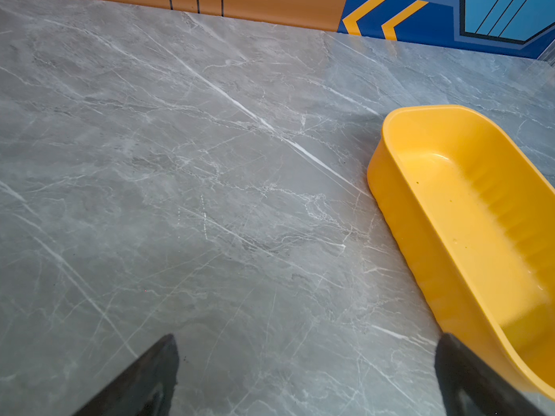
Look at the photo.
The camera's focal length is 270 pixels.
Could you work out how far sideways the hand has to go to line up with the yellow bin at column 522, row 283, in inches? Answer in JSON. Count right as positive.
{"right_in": 8.8}

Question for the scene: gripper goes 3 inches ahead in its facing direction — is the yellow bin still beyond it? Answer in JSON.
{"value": true}

